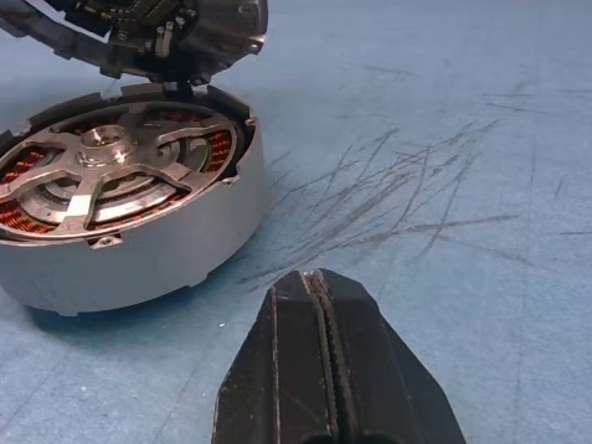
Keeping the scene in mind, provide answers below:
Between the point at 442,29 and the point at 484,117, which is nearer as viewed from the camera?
the point at 484,117

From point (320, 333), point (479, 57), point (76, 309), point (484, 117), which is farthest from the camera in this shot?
point (479, 57)

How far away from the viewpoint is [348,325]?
0.254 ft

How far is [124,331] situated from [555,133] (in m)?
0.173

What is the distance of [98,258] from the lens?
11.7 cm

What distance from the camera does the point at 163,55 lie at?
17.6 cm

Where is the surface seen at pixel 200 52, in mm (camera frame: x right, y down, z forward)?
(-34, -60, 172)

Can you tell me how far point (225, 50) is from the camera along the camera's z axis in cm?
17.1

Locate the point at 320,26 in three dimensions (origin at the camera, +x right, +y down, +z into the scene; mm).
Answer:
(16, -127, 323)

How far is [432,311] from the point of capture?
13.5cm

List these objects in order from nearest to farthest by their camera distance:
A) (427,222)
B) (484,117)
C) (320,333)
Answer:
1. (320,333)
2. (427,222)
3. (484,117)

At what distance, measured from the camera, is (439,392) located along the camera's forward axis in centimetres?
6.9

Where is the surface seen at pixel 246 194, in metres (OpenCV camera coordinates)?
(-0.014, -0.008, 0.137)

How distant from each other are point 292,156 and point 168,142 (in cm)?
6.4

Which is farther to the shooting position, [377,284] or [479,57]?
[479,57]

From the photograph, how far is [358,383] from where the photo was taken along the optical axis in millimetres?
66

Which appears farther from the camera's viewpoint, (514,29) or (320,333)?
(514,29)

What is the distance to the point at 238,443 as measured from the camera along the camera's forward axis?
5.9 centimetres

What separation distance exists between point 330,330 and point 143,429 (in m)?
0.064

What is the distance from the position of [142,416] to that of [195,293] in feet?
0.130

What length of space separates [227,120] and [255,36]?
3.4 cm

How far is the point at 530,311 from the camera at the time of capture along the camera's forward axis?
0.433 feet

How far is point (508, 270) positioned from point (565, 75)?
0.139 m
